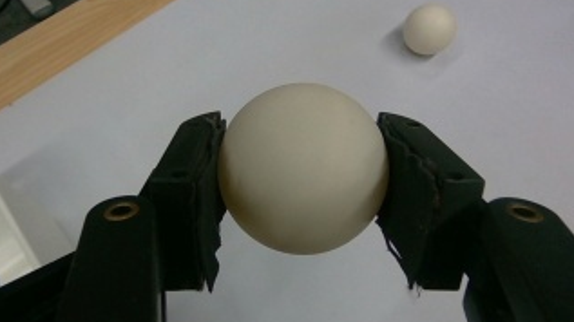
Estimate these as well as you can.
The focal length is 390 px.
Do you know how wide the ball at 431,22 is? A rough figure will do.
=> 4cm
